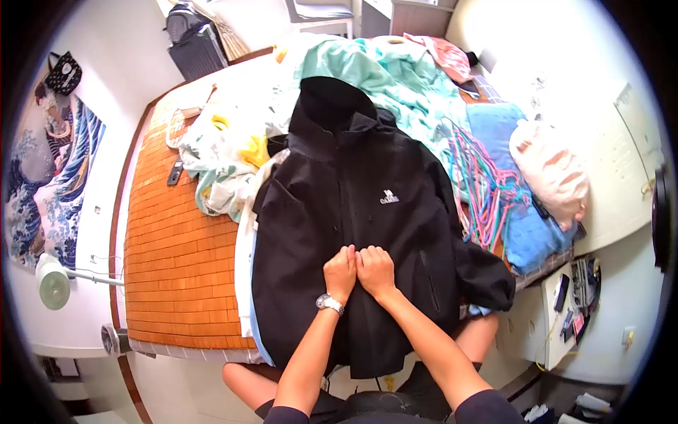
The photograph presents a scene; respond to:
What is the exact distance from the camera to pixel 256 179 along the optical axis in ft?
2.058

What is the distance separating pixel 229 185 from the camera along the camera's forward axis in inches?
23.83

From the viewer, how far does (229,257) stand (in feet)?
2.015

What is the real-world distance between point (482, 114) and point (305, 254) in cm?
85.1

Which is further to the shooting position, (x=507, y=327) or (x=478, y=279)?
(x=507, y=327)

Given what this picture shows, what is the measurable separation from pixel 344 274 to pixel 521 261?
1.969ft

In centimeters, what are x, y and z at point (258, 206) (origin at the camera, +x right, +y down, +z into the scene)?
(-22.7, -3.2, 59.6)

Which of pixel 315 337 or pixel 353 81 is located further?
pixel 353 81

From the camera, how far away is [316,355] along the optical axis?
1.165 ft

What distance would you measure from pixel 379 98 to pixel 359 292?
2.258 feet

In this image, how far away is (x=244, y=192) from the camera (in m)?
0.608

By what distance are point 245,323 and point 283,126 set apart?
63.8 cm

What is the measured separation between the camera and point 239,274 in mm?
566

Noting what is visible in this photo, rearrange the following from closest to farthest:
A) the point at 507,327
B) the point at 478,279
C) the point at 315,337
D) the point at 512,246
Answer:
the point at 315,337, the point at 478,279, the point at 512,246, the point at 507,327

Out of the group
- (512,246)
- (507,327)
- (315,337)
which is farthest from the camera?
(507,327)

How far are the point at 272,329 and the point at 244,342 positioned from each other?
0.445ft

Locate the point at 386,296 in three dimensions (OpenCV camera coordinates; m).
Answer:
(0.113, 0.181, 0.473)

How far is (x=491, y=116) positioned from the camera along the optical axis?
66.0 cm

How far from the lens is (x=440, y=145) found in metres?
0.653

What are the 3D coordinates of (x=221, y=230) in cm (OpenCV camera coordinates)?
(-38.4, 4.1, 64.4)

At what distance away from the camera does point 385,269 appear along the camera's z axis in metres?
0.510

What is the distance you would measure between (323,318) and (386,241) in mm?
263

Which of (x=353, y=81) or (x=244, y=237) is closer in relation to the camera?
(x=244, y=237)
